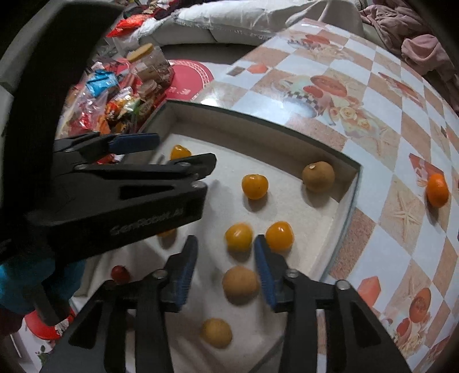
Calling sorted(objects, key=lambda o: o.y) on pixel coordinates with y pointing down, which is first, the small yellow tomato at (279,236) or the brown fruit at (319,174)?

the brown fruit

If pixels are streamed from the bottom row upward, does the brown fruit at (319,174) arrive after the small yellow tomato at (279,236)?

yes

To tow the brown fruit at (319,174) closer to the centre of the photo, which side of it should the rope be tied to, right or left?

left

